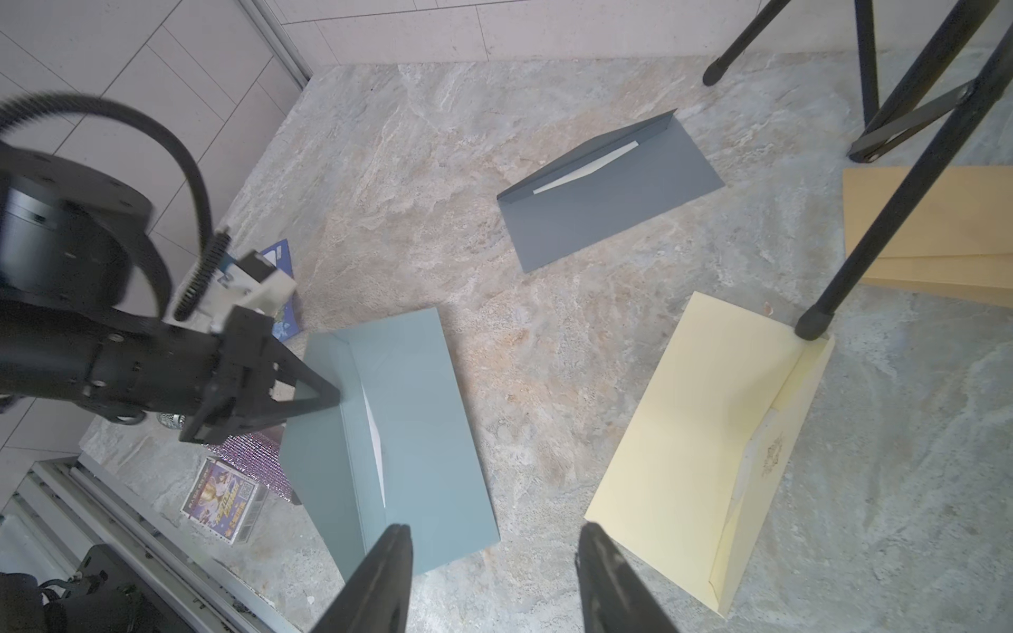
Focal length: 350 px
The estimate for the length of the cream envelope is 22.1 cm.
